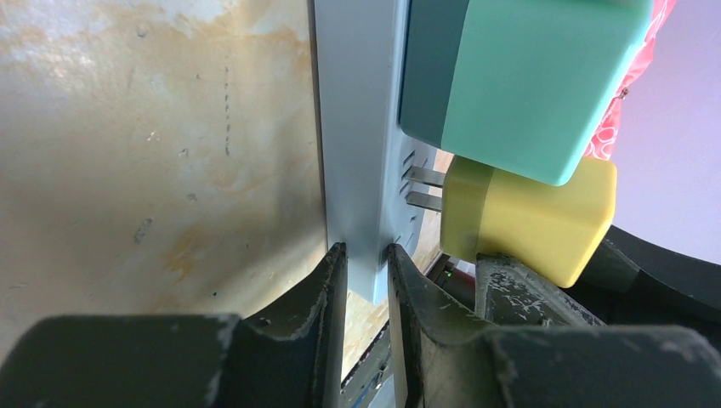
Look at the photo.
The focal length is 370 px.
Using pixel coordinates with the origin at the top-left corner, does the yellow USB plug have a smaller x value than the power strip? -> No.
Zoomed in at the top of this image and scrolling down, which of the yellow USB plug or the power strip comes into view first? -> The power strip.
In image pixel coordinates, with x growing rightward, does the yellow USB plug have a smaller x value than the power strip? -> No.
